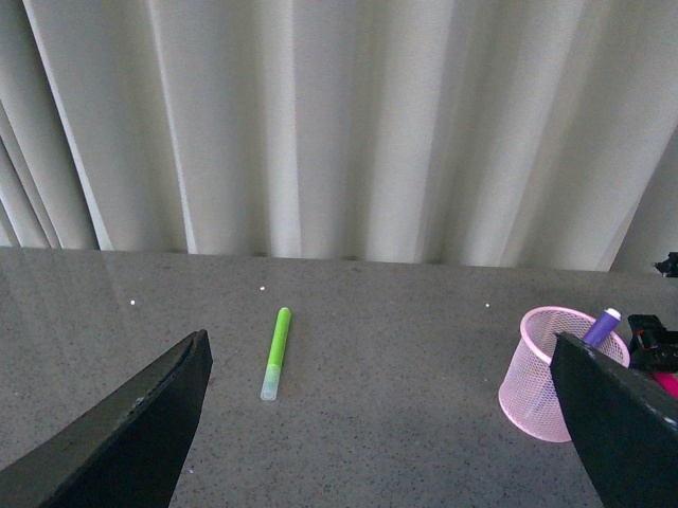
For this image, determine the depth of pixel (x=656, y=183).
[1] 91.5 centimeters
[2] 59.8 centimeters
2
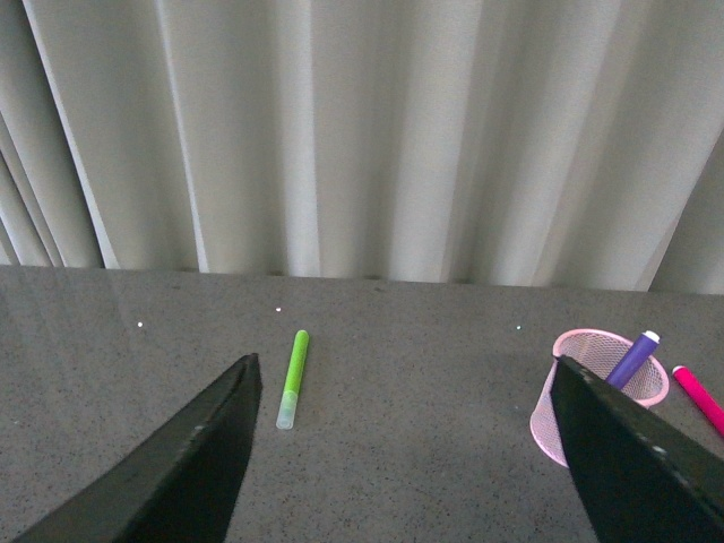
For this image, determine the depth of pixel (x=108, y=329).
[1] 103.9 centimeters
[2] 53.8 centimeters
2
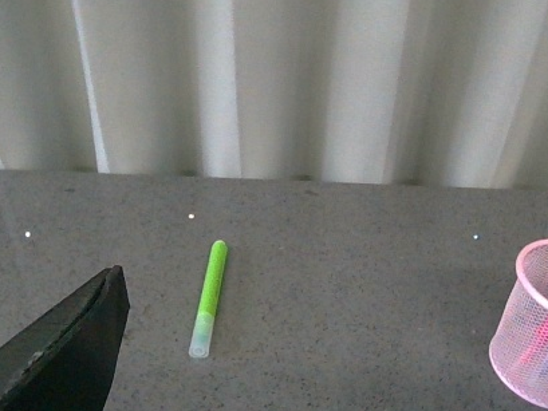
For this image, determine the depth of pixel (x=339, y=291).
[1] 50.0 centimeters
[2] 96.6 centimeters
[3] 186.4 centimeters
1
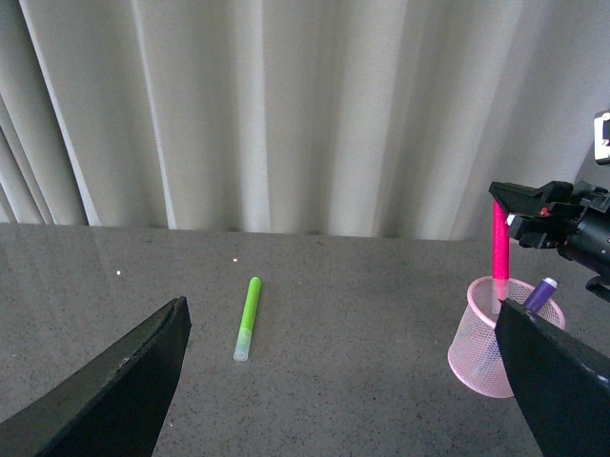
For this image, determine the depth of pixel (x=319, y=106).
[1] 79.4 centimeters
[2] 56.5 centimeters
2
